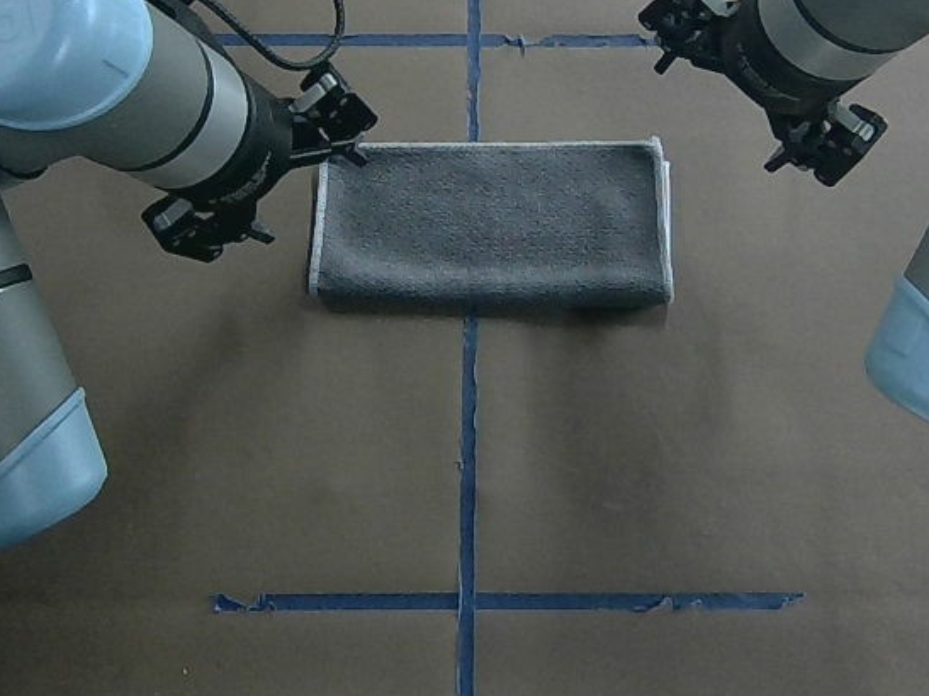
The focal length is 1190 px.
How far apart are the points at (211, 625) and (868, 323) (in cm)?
48.0
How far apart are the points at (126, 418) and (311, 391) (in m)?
0.124
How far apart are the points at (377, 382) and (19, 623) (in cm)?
26.9
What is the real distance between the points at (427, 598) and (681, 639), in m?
0.163
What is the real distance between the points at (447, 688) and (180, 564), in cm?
18.7
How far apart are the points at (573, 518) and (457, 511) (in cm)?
7.6
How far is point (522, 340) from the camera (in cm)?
82.0
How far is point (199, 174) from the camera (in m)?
0.591
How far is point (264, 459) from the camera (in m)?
0.788
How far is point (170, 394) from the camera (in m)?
0.800
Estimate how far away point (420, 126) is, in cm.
87.2
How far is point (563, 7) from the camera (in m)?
0.909
